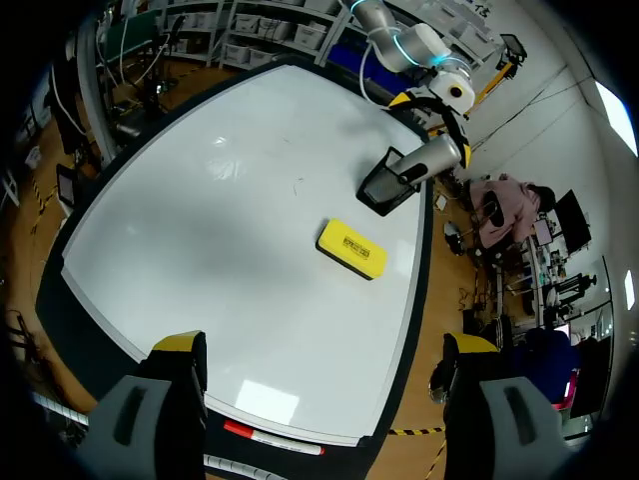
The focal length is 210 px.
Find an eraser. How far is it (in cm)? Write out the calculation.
Location: (351, 248)
Opposite edges: (321, 230), (383, 269)
Size in the image = sqrt((383 - 321)^2 + (269 - 230)^2) = 73 px
True size ≈ 11.4 cm
Distance = focal length * true size / size in the image = 210 * 11.4 / 73 = 32.8 cm
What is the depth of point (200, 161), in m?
0.295
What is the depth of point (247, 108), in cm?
38.3
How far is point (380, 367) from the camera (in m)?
0.279
